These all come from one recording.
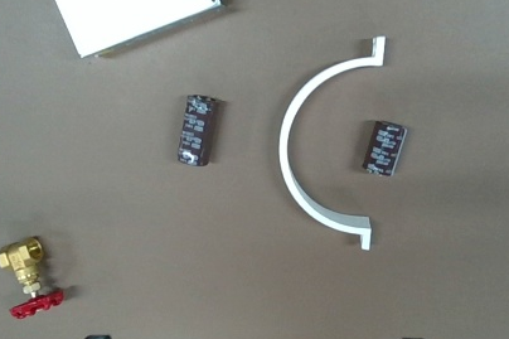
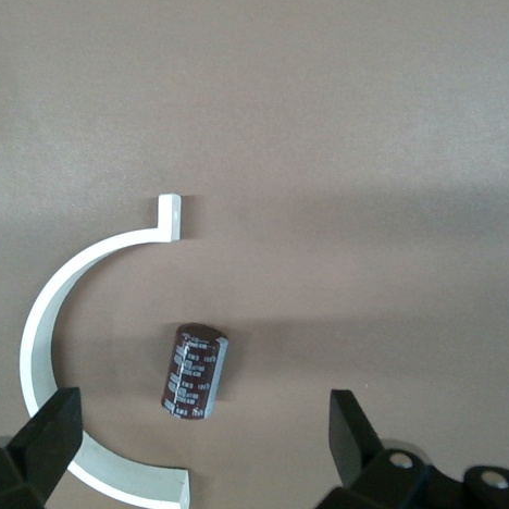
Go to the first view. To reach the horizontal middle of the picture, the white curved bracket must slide left.
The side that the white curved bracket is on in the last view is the left.
